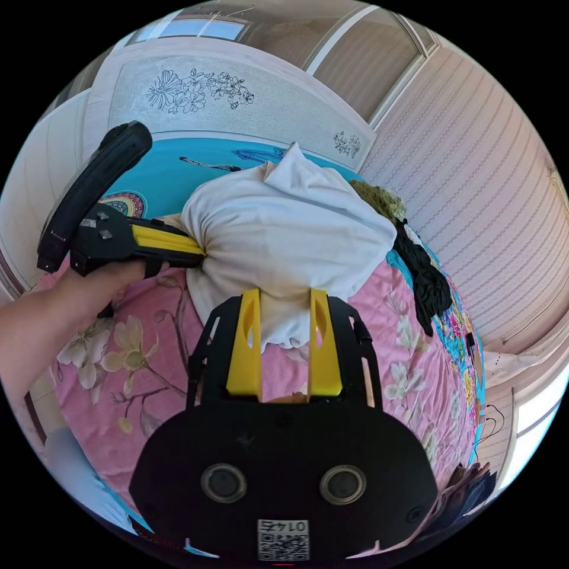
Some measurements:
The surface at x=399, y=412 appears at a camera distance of 28.5 cm.
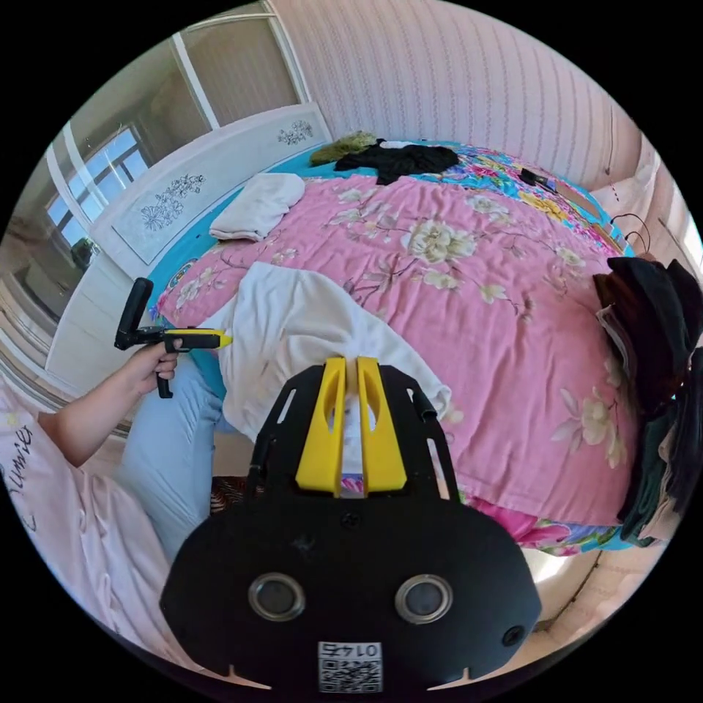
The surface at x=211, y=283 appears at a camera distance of 57.0 cm.
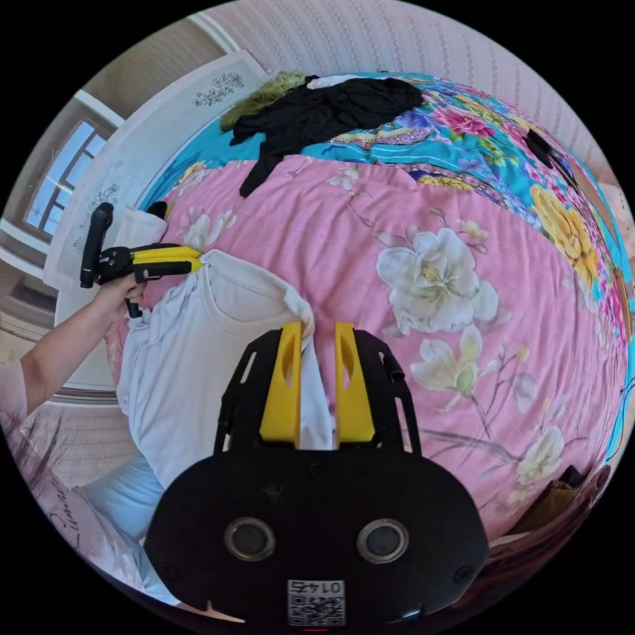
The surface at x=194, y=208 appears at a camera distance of 40.9 cm.
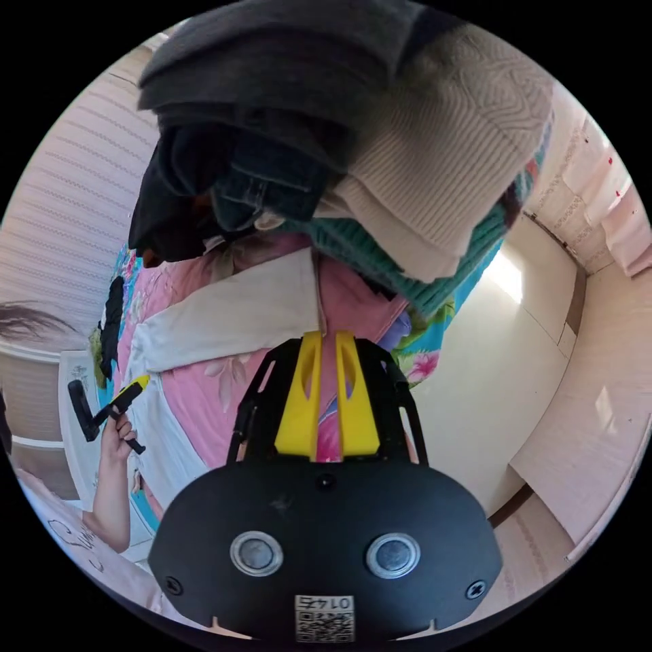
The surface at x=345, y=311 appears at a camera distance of 23.0 cm.
